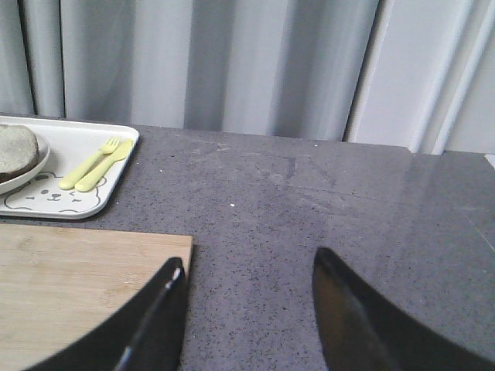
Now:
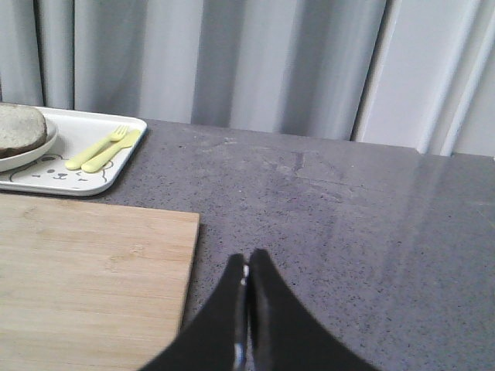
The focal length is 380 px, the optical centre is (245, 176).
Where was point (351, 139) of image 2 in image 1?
[344, 139]
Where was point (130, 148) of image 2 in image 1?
[123, 160]
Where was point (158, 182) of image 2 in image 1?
[151, 199]
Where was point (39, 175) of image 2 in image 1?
[33, 197]
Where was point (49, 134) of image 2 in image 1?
[41, 151]
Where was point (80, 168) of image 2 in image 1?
[73, 187]
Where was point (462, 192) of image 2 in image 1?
[451, 196]
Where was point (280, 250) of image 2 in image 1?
[271, 271]
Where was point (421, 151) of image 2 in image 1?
[412, 150]
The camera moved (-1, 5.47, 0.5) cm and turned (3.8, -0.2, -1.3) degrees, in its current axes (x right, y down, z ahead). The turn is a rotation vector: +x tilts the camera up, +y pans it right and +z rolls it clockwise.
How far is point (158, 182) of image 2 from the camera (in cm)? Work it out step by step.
Same point in image 1: (151, 199)
Lens distortion: small
Without the rotation = (151, 199) rotated by (-3.8, 0.2, 1.3) degrees = (151, 222)
Disparity in y = 222 - 182 = 40 px
Pixels from centre = 222 - 176 = 46 px
Depth = (focal length * move down - pixels from centre * move ahead) / disparity = (380 * 5.47 - 46 * 0.5) / 40 = (2078.6 - 23) / 40 = 2055.6 / 40 = 51.4 cm
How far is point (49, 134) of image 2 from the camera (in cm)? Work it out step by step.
Same point in image 1: (41, 151)
Lens distortion: small
Without the rotation = (41, 151) rotated by (-3.8, 0.2, 1.3) degrees = (44, 172)
Disparity in y = 172 - 134 = 38 px
Pixels from centre = 172 - 176 = -4 px
Depth = (focal length * move down - pixels from centre * move ahead) / disparity = (380 * 5.47 - (-4) * 0.5) / 38 = (2078.6 - (-2)) / 38 = 2080.6 / 38 = 54.8 cm
